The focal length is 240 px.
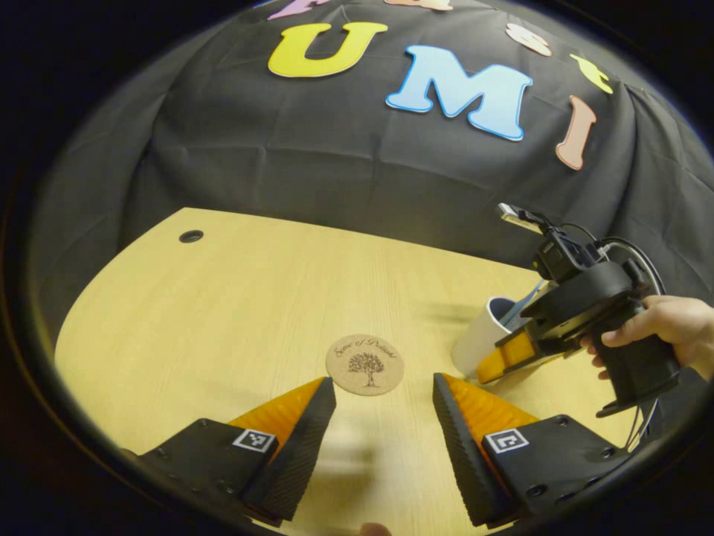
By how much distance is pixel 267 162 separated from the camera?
0.637 meters

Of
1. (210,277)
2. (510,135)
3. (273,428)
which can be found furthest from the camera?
(510,135)

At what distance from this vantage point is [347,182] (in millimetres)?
666

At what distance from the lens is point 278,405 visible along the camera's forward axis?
0.346ft

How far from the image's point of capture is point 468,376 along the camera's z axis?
274mm

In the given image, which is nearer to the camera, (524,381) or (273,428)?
(273,428)

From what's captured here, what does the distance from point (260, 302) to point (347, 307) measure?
5.49 inches

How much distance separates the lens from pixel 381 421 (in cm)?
20.9

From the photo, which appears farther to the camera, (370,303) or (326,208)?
(326,208)

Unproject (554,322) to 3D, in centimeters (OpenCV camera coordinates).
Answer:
(14.8, 4.7, 12.9)

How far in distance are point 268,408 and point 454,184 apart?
2.403ft

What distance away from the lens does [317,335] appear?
31.3 centimetres

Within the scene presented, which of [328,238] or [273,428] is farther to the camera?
[328,238]

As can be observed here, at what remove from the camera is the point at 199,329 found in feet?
0.891

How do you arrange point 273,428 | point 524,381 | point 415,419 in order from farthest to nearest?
point 524,381, point 415,419, point 273,428

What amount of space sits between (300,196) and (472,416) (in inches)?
28.92

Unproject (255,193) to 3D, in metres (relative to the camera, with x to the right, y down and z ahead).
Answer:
(-0.335, -0.274, 0.691)

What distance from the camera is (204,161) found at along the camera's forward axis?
0.617 meters

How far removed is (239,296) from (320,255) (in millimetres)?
206

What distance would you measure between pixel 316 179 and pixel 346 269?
14.83 inches

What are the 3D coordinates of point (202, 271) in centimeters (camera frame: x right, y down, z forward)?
(-29.0, 0.4, 37.8)

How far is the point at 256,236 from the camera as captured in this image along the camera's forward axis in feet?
1.724

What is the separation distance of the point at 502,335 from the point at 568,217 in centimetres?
81.1
